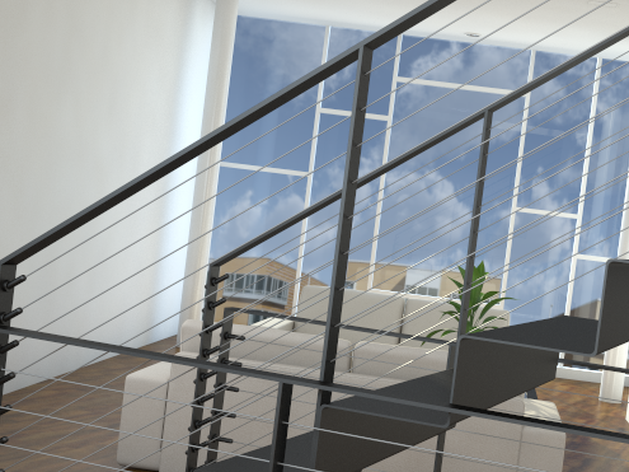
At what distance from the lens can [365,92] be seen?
210 centimetres

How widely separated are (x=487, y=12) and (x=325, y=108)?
179cm

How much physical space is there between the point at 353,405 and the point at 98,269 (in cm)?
454

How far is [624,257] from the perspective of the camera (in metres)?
7.24

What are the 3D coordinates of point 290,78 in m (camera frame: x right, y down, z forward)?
(-0.18, -1.19, 8.60)

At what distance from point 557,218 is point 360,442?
6307 mm

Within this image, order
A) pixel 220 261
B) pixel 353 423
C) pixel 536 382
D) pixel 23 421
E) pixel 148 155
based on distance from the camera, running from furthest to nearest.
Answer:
1. pixel 148 155
2. pixel 23 421
3. pixel 220 261
4. pixel 536 382
5. pixel 353 423

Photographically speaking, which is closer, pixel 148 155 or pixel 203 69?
pixel 148 155

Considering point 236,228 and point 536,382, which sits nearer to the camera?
point 536,382

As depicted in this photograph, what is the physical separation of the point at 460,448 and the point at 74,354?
9.53 ft

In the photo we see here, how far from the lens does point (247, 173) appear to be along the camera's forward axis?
8645 millimetres

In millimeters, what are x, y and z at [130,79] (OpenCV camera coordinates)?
(-1043, -891, 6605)

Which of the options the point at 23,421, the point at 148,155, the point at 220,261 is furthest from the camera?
the point at 148,155

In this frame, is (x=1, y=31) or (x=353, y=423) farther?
(x=1, y=31)

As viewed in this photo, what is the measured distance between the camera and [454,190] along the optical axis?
8436 millimetres

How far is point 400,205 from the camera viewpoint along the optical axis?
27.8 ft

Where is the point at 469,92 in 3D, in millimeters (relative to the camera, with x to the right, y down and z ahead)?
(1164, -1079, 8414)

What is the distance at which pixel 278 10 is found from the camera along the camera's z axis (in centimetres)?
818

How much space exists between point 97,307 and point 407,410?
15.2 feet

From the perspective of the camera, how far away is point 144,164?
706 cm

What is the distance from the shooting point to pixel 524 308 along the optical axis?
329 inches

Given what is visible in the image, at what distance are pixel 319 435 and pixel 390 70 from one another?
663cm

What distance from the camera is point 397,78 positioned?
846 cm
